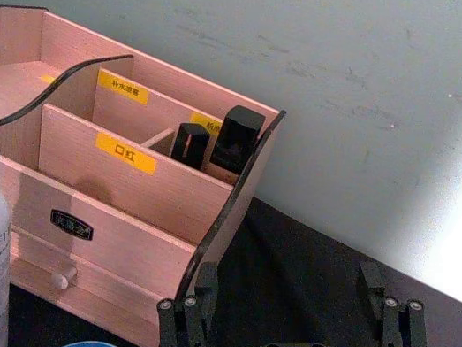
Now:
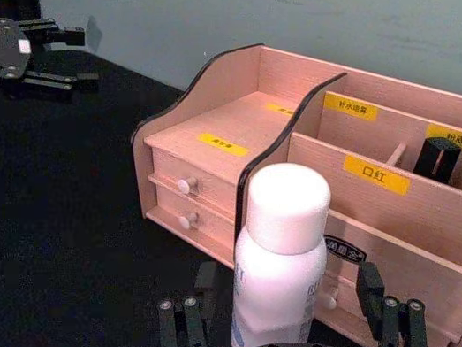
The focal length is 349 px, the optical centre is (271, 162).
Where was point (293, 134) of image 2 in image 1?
[46, 105]
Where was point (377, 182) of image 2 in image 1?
[128, 161]
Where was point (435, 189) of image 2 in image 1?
[177, 170]
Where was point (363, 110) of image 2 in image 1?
[135, 92]
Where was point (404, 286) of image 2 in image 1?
[128, 258]
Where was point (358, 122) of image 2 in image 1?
[130, 104]
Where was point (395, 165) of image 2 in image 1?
[150, 146]
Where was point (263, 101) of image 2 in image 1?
[42, 72]
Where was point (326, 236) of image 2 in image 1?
[53, 211]
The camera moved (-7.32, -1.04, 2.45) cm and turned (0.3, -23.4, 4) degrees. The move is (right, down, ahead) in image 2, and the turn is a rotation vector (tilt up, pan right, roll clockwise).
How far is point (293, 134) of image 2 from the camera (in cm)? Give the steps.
In image 1: (46, 105)
Lens distortion: small
Without the rotation = (46, 105) rotated by (-0.3, 23.4, -4) degrees = (210, 124)
Shift in x = 210 − 293 = -83 px
Pixels from centre = 210 − 271 = -61 px
Depth = (focal length × move right − pixels from centre × move ahead) / shift = (349 × (-7.32) − (-61) × 2.45) / (-83) = (-2554.68 − (-149.45)) / (-83) = -2405.23 / (-83) = 29.0 cm
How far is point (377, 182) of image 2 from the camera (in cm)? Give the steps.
In image 1: (128, 161)
Lens distortion: small
Without the rotation = (128, 161) rotated by (-0.3, 23.4, -4) degrees = (278, 167)
Shift in x = 278 − 377 = -99 px
Pixels from centre = 278 − 271 = 7 px
Depth = (focal length × move right − pixels from centre × move ahead) / shift = (349 × (-7.32) − 7 × 2.45) / (-99) = (-2554.68 − 17.15) / (-99) = -2571.83 / (-99) = 26.0 cm
